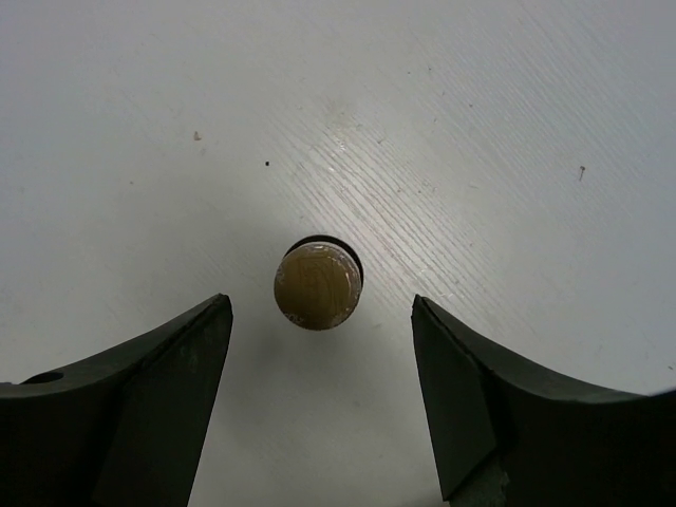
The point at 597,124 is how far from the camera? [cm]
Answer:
It's 28.0 cm away.
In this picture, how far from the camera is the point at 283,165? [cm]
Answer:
I'd estimate 27.8 cm.
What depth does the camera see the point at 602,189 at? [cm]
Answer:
It's 28.2 cm away.
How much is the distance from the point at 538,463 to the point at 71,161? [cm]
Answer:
I get 31.5 cm.
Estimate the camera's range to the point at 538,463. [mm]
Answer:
Somewhere near 61 mm.
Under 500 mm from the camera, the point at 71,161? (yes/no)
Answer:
yes
